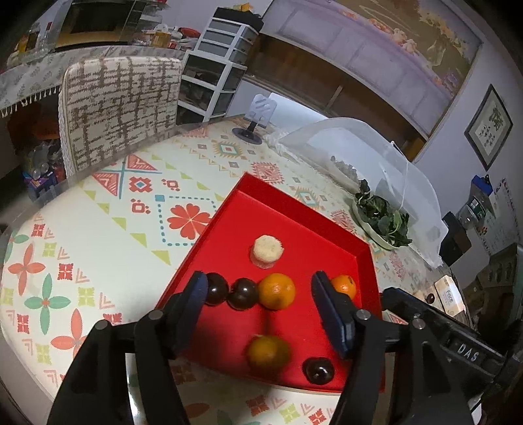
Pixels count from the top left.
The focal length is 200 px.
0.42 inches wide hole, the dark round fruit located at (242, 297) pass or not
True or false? false
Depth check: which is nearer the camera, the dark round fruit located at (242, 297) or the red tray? Between the dark round fruit located at (242, 297) and the red tray, the lens is nearest to the dark round fruit.
